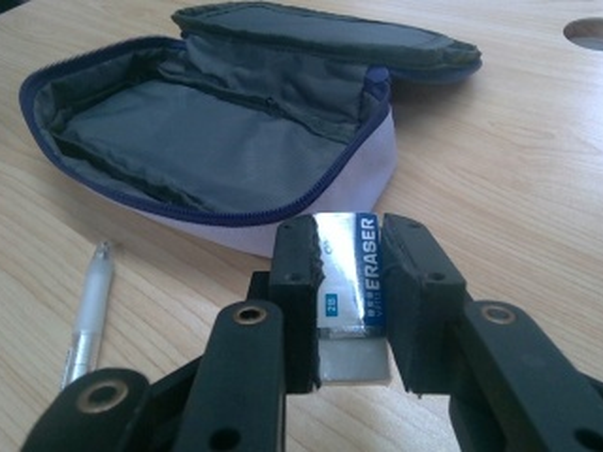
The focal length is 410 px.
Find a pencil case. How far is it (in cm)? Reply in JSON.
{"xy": [227, 132], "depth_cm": 25.4}
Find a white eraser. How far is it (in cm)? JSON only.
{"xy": [349, 283], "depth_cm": 9.5}
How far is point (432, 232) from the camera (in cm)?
19.9
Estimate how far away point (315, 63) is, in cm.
24.7
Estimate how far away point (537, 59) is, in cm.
28.4
